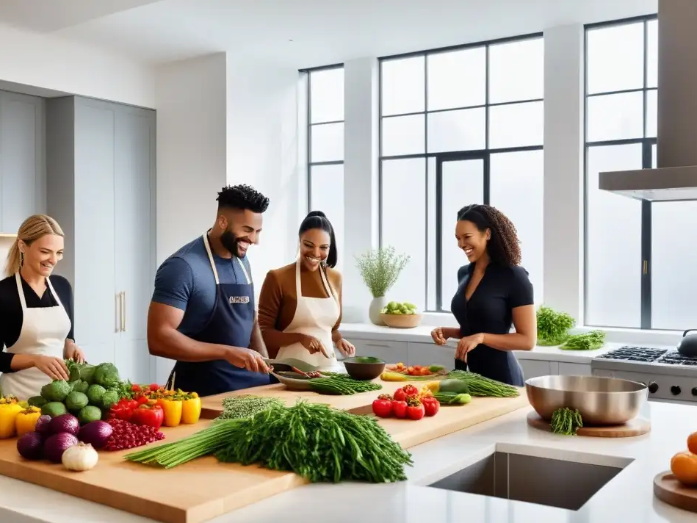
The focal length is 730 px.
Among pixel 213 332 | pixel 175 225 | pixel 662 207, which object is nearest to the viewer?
pixel 213 332

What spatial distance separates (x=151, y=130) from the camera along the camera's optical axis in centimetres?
655

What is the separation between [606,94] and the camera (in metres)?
5.62

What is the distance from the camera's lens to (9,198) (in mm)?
5770

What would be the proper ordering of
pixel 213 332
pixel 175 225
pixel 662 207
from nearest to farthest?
1. pixel 213 332
2. pixel 662 207
3. pixel 175 225

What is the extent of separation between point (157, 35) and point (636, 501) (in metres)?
5.15

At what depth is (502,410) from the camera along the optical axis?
108 inches

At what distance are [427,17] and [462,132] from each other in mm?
1201

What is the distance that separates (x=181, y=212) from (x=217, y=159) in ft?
1.98

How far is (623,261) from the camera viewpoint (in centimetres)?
559

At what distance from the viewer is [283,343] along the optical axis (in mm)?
3647

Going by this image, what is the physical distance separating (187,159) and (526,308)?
12.6 feet

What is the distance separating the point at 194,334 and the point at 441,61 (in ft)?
13.6

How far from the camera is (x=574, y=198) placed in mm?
5597

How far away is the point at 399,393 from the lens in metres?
2.50

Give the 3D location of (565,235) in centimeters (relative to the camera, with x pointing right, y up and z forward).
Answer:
(168, 20, 564)

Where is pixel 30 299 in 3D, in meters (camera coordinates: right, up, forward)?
(-1.52, -0.18, 3.48)

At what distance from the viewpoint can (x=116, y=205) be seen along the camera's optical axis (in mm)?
6212

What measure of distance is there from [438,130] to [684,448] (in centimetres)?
459

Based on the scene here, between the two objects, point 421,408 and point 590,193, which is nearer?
point 421,408

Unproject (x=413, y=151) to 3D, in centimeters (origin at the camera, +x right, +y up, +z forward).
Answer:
(58, 99, 659)

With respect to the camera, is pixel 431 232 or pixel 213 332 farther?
pixel 431 232

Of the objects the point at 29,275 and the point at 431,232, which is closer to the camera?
the point at 29,275
